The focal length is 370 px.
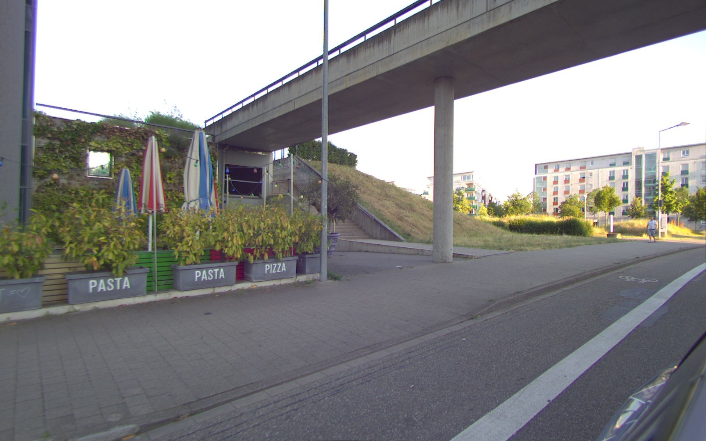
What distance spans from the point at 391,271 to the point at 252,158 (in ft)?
51.1

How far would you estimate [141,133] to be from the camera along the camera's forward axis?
17800 mm

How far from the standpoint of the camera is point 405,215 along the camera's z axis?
22648 millimetres

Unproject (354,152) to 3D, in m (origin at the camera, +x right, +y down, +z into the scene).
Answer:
(0.53, -5.18, 30.74)

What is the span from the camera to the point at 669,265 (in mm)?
11678

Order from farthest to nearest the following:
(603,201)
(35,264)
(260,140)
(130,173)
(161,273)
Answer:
(603,201), (260,140), (130,173), (161,273), (35,264)

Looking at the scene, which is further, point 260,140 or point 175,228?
point 260,140

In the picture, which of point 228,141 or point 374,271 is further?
point 228,141

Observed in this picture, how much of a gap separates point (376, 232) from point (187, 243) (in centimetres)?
1462

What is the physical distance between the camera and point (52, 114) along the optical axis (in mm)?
15672

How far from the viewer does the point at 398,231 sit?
19.4 m

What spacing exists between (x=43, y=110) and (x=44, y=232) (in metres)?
14.4

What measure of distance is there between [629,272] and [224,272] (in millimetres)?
10510

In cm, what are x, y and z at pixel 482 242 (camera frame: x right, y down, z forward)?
(645, 122, 1754)

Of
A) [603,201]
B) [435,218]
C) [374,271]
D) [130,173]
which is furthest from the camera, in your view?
[603,201]

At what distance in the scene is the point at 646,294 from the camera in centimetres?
720

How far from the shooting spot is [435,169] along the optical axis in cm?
1137

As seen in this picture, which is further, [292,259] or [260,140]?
[260,140]

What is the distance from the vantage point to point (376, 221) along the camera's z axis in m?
20.1

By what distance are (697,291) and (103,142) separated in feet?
70.0

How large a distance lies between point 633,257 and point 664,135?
22396 millimetres

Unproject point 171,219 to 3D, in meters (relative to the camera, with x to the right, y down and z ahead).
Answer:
(-2.92, 0.06, 6.03)

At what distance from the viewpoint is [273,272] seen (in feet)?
23.5
